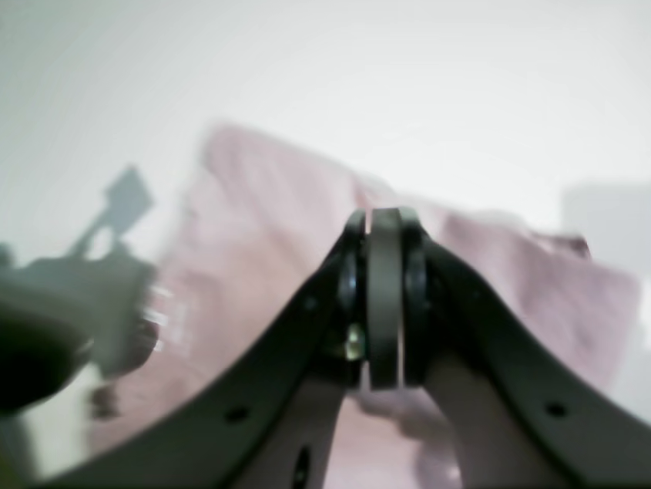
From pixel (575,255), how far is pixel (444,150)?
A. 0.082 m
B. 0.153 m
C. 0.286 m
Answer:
A.
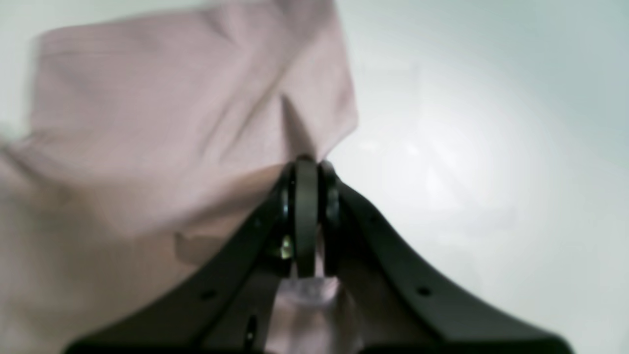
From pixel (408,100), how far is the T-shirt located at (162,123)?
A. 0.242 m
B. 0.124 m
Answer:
B.
